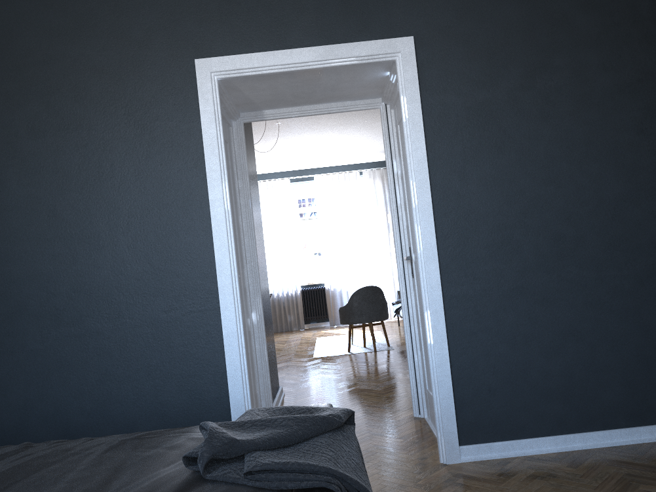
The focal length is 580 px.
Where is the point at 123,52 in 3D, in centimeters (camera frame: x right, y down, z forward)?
(-110, -104, 315)

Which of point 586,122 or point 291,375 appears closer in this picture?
point 586,122

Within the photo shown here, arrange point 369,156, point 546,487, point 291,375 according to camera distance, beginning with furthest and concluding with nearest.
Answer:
point 369,156 > point 291,375 > point 546,487

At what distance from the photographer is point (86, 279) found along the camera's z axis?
122 inches

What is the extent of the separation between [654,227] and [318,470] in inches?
99.4

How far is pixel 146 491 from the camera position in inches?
53.3

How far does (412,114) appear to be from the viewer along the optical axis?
3.10 metres

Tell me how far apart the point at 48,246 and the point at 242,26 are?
157cm

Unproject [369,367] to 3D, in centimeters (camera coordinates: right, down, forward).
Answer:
(43, 128, 609)

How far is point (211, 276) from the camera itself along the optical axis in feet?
10.2

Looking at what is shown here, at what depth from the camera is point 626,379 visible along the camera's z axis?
308 centimetres

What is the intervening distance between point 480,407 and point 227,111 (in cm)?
238

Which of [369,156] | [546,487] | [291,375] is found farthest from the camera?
[369,156]

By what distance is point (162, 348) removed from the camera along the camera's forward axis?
309 centimetres

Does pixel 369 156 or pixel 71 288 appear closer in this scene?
pixel 71 288

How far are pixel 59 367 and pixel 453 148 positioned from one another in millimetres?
2408

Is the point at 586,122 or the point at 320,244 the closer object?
the point at 586,122

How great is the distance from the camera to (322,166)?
426 inches

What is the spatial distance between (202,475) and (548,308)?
2262 mm

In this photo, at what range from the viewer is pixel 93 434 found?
3077mm

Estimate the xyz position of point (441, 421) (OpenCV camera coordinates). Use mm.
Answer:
(599, 929, 3058)

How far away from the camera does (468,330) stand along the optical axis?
3090 millimetres

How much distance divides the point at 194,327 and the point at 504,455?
177cm
